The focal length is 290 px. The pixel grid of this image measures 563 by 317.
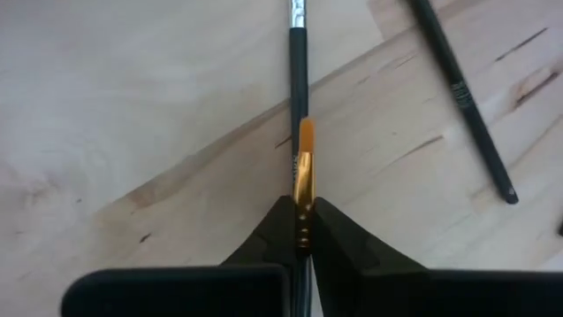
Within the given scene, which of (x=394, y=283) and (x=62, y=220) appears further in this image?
(x=62, y=220)

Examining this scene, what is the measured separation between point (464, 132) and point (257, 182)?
0.086 metres

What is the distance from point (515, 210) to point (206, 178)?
13.4cm

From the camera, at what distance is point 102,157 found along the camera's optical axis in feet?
0.302

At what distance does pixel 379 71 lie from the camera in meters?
0.105

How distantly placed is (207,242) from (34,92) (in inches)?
2.80

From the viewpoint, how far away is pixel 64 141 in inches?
3.52

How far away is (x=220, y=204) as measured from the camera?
10.1 cm

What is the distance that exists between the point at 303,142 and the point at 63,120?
7.6 cm

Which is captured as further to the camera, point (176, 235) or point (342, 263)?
point (176, 235)

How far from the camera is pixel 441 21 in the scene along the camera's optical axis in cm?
10.7

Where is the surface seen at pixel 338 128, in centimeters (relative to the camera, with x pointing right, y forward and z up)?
(2.1, 10.6, 1.1)

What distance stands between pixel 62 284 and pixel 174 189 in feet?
0.161

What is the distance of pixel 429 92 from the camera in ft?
0.362

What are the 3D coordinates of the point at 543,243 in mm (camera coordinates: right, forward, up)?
(122, 131, -39)

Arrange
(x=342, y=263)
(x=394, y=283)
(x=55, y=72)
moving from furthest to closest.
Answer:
(x=55, y=72) → (x=342, y=263) → (x=394, y=283)

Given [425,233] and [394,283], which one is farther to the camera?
[425,233]

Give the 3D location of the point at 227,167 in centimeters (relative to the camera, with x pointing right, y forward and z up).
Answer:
(-1.9, 10.0, -0.3)

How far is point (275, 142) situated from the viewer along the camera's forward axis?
0.102 metres

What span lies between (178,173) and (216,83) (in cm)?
3.3

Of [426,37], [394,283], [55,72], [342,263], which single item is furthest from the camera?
[426,37]

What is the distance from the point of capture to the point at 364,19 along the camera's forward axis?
0.334 ft

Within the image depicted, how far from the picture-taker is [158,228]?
98 mm
